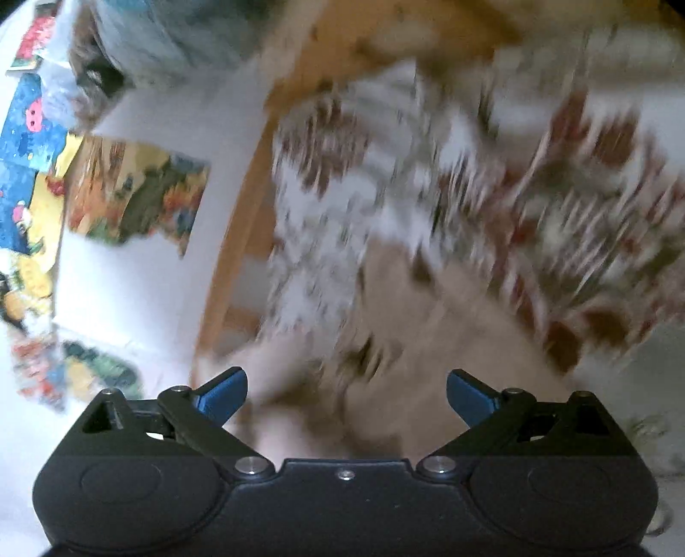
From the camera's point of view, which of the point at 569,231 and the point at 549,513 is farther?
the point at 569,231

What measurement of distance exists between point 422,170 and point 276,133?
353 millimetres

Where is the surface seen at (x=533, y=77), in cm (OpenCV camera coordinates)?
(12.7, -14.8, 15.2)

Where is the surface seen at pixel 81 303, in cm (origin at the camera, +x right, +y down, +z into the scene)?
(-74.5, 2.4, 66.7)

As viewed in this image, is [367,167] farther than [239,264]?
No

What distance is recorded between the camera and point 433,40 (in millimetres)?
232

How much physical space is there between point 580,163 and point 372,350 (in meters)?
0.296

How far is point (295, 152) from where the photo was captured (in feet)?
1.588

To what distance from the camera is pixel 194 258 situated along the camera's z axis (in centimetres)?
73.3

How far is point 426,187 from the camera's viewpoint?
0.285m

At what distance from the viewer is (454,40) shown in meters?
0.207

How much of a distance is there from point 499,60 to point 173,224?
74.6 cm

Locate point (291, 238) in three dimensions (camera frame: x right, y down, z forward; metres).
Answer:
(-0.097, -0.101, 0.549)

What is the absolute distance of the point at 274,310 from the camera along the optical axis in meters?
0.659

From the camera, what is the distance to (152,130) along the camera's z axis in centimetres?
58.2

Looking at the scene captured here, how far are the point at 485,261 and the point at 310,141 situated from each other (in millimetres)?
393

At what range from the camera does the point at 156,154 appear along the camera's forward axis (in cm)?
60.9

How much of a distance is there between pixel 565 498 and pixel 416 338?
249 millimetres

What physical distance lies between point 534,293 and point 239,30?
384 mm

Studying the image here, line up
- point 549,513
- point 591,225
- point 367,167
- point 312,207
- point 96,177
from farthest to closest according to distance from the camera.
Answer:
point 96,177 > point 312,207 > point 367,167 > point 591,225 > point 549,513

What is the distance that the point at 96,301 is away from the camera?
26.82 inches

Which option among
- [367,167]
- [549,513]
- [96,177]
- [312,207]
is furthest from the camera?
[96,177]

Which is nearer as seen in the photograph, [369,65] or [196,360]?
[369,65]
